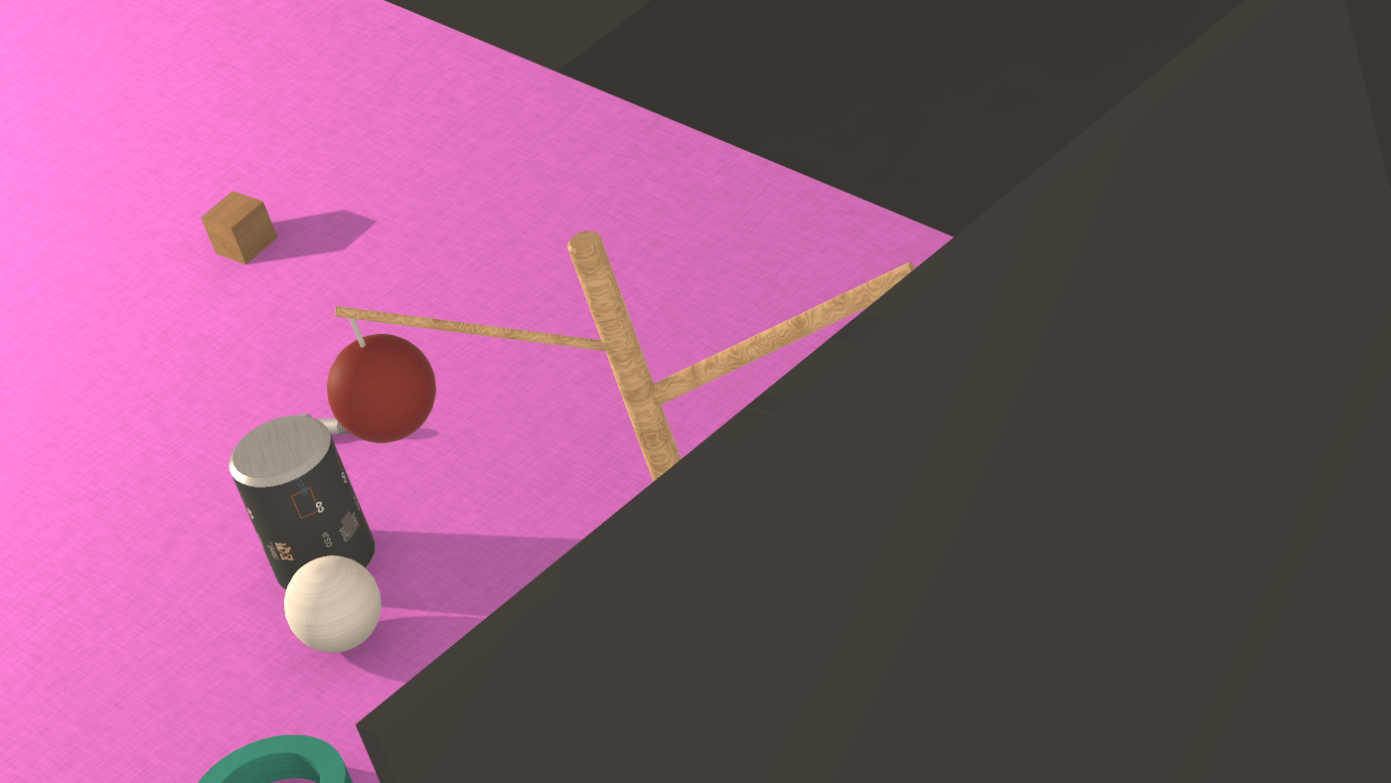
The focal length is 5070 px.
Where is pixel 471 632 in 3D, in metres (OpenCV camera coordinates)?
(-0.126, 0.135, 2.849)

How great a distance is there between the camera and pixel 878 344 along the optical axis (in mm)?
2969

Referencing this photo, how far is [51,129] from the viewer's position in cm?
413.4

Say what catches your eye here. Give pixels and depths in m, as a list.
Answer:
- can (299, 496): 3.498 m

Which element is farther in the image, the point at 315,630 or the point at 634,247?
the point at 634,247

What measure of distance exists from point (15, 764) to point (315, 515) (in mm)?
269

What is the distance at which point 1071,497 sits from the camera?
312.8 centimetres

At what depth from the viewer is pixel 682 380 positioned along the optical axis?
10.132 ft

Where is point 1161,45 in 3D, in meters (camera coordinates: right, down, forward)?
(0.470, -0.349, 5.114)

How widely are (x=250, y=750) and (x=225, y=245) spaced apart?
0.618 metres

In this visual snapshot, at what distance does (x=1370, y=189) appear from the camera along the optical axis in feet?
10.590

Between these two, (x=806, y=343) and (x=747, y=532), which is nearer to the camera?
(x=747, y=532)

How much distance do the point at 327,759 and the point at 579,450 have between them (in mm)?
346

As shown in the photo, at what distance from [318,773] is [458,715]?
1.847ft

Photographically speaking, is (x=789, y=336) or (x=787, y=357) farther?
(x=787, y=357)

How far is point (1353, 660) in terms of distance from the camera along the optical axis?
11.060 feet

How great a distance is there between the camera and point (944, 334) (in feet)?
9.857

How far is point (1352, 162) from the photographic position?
10.523ft
